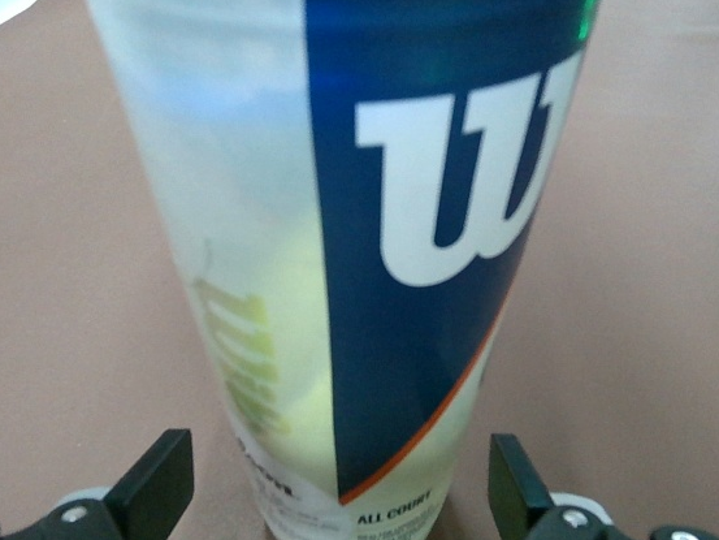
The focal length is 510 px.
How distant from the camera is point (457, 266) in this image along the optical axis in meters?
0.077

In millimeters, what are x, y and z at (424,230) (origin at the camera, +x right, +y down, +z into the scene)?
(9, -5, 69)

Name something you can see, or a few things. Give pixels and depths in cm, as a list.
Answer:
- can [382,214]: 6.5 cm
- ball [280,280]: 7.5 cm

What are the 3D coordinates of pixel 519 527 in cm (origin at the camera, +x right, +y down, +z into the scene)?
(3.8, 6.1, 11.8)

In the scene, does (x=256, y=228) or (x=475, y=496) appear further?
(x=475, y=496)

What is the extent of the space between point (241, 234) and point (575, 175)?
0.365 m

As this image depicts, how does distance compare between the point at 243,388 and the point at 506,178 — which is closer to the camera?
the point at 506,178

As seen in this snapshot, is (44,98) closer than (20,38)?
Yes

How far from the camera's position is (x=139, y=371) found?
0.256 meters

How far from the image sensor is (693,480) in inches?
8.40

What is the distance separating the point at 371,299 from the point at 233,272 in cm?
2.1

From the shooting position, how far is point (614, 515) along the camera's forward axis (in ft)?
0.668

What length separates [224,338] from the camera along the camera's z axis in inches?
3.71

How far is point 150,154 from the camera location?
74 millimetres

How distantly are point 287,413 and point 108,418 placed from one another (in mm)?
175

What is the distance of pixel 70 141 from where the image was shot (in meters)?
0.413

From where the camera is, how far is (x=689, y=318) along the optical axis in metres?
0.279

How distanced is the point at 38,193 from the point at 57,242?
0.064m
